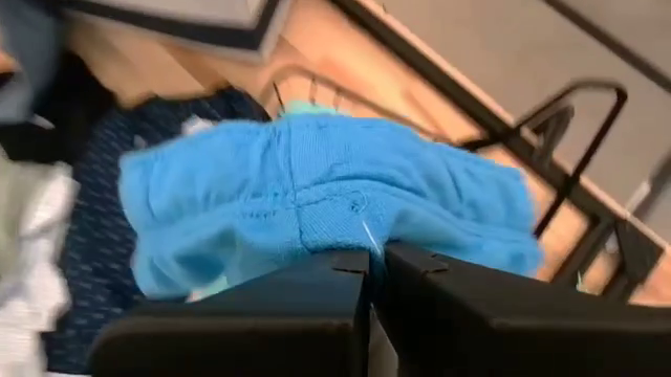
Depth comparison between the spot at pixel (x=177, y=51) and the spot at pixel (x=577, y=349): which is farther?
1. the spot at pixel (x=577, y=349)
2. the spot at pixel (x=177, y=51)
2
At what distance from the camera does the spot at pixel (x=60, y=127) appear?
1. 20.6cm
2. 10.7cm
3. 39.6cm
3
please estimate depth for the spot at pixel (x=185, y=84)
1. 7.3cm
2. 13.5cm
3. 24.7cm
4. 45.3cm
4
